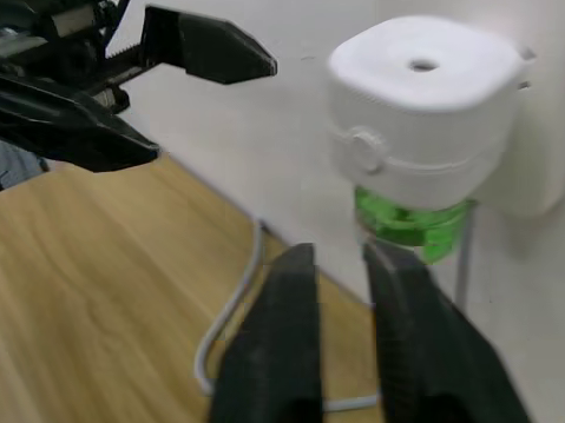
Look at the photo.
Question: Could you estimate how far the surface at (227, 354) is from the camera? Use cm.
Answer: 7.1

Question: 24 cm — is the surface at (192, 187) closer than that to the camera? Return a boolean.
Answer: False

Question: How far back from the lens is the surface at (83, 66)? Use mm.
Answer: 210

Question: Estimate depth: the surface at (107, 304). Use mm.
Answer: 419

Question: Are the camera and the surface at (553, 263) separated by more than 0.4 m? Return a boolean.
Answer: False

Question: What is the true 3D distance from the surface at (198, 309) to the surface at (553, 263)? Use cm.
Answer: 28.0

